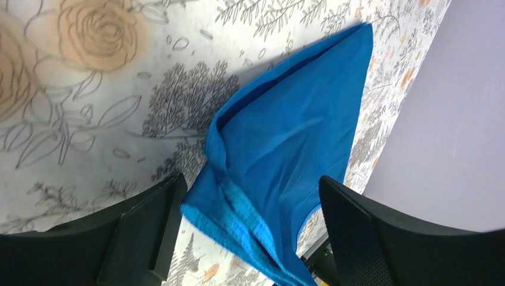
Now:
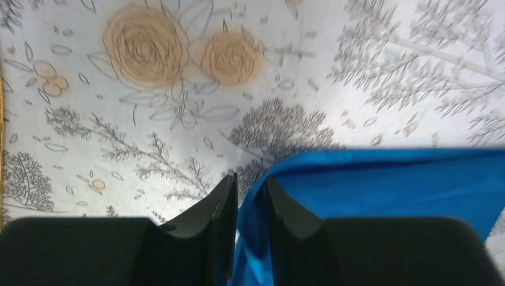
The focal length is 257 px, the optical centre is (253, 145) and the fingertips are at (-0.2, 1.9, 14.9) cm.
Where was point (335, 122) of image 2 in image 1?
[236, 65]
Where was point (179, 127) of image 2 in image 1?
[72, 156]
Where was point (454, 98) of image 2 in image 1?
[309, 6]
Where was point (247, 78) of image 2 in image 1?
[135, 53]
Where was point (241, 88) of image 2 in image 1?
[132, 68]
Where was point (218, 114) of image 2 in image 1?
[119, 113]
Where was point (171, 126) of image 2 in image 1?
[60, 161]
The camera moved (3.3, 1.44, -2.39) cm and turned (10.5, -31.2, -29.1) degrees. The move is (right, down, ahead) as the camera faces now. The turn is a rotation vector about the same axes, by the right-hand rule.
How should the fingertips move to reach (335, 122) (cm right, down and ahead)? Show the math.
In image 1: (236, 65)
Lens distortion: small
With the camera's turn undone = (236, 65) rotated by (-10.5, 31.2, 29.1) degrees = (414, 146)
Parallax in x = 414 − 335 = 79 px
Pixels from centre = 414 − 253 = 161 px
Depth = (focal length × move right − pixels from centre × move ahead) ÷ parallax = (257 × 3.3 − 161 × (-2.39)) ÷ 79 = (848.1 − (-384.79)) ÷ 79 = 1232.89 ÷ 79 = 15.6 cm
Right of the camera = (x − centre x) × depth ÷ focal length = (335 − 253) × 15.6 ÷ 257 = 5.0 cm
Down from the camera = (y − centre y) × depth ÷ focal length = (122 − 145) × 15.6 ÷ 257 = -1.4 cm
Offset = (right, down, depth) − fingertips = (5.0, -1.4, 15.6) − (-0.2, 1.9, 14.9) = (5.2, -3.3, 0.7) cm
Between the fingers? no
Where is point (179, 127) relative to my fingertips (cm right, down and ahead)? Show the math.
In image 1: (72, 156)
Lens distortion: small
With the camera's turn undone = (72, 156) rotated by (-10.5, 31.2, 29.1) degrees = (234, 154)
Parallax in x = 234 − 179 = 55 px
Pixels from centre = 234 − 253 = -19 px
Depth = (focal length × move right − pixels from centre × move ahead) ÷ parallax = (257 × 3.3 − (-19) × (-2.39)) ÷ 55 = (848.1 − 45.41) ÷ 55 = 802.69 ÷ 55 = 14.6 cm
Right of the camera = (x − centre x) × depth ÷ focal length = (179 − 253) × 14.6 ÷ 257 = -4.2 cm
Down from the camera = (y − centre y) × depth ÷ focal length = (127 − 145) × 14.6 ÷ 257 = -1.0 cm
Offset = (right, down, depth) − fingertips = (-4.2, -1.0, 14.6) − (-0.2, 1.9, 14.9) = (-4.0, -2.9, -0.3) cm
Between the fingers? no
